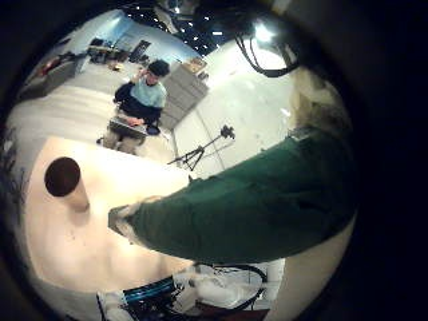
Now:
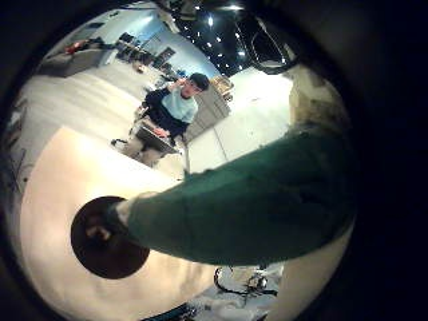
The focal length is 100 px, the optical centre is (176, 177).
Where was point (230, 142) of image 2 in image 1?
[212, 119]
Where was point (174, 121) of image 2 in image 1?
[146, 108]
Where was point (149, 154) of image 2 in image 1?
[126, 143]
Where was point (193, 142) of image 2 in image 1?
[178, 126]
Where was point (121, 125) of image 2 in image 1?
[103, 123]
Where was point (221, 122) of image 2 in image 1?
[201, 101]
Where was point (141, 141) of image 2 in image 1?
[115, 133]
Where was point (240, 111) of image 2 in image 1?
[219, 88]
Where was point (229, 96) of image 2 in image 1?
[204, 75]
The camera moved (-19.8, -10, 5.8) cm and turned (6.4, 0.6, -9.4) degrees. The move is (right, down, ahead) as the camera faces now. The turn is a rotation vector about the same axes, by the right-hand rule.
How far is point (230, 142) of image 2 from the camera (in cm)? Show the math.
Same point in image 1: (212, 119)
Lens distortion: too large to triangulate
Estimated depth ≈ 154.9 cm
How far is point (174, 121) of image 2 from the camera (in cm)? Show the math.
Same point in image 1: (146, 108)
Lens distortion: too large to triangulate
Estimated depth ≈ 93.8 cm
